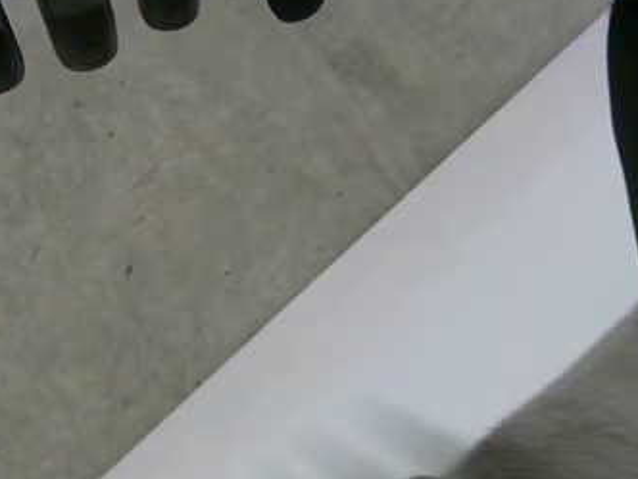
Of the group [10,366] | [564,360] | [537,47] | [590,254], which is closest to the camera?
[564,360]

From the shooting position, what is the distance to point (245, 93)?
0.58 meters

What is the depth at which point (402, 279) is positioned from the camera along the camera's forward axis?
0.49 m

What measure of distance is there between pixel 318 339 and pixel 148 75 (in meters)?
0.23

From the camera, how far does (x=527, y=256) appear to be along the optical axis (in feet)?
1.34

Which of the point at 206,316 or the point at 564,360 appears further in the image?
the point at 206,316

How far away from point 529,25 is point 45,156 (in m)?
0.41

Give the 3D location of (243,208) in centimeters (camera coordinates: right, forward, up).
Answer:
(-5.8, 57.8, 2.2)

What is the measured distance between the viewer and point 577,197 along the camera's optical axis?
42.8cm

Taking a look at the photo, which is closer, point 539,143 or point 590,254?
point 590,254

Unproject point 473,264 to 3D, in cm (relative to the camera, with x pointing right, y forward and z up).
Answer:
(9.1, 44.5, -1.5)

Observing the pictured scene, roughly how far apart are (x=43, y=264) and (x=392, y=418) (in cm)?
29.2

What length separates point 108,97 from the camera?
1.783 feet

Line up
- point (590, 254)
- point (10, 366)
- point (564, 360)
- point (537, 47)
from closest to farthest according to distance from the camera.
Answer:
1. point (564, 360)
2. point (590, 254)
3. point (10, 366)
4. point (537, 47)

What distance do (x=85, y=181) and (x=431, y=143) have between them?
0.910ft

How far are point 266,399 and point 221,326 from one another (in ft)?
0.37

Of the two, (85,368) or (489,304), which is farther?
(85,368)

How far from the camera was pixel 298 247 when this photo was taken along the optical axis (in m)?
0.59

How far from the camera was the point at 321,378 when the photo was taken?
45.1cm

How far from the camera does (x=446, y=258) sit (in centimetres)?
47.4

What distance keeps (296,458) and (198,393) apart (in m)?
0.18

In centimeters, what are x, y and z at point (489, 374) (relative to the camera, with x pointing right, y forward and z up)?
(7.8, 34.0, -6.2)

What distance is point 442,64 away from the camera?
2.083 ft
